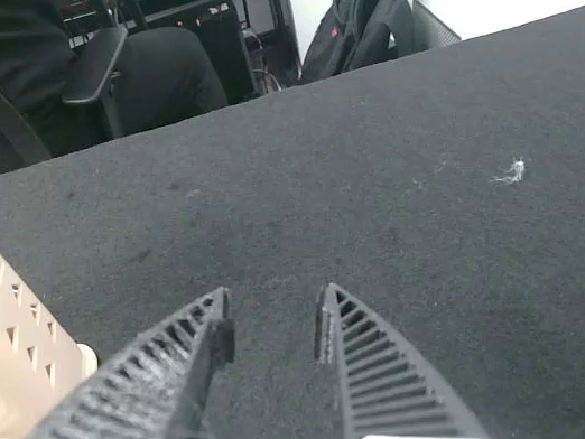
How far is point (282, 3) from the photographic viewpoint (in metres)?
1.209

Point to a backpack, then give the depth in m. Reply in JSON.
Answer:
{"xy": [363, 2], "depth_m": 0.931}

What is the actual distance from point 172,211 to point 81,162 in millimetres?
116

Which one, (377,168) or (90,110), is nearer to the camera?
(377,168)

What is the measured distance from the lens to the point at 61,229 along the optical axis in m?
0.363

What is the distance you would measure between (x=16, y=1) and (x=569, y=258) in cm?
69.9

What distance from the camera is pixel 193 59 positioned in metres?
0.884

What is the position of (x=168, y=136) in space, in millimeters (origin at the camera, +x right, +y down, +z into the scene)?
(-102, -69, 412)

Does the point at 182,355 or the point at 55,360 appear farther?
the point at 55,360

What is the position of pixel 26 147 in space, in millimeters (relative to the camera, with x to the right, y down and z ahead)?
(-360, -98, 671)

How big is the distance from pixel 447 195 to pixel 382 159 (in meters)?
0.053

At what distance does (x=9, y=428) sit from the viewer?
21.4 centimetres

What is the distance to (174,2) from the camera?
4.149ft

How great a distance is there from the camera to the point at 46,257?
1.134ft

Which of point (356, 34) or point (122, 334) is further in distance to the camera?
point (356, 34)

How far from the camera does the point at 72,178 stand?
39.9 cm

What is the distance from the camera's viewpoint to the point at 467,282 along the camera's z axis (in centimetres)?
27.1
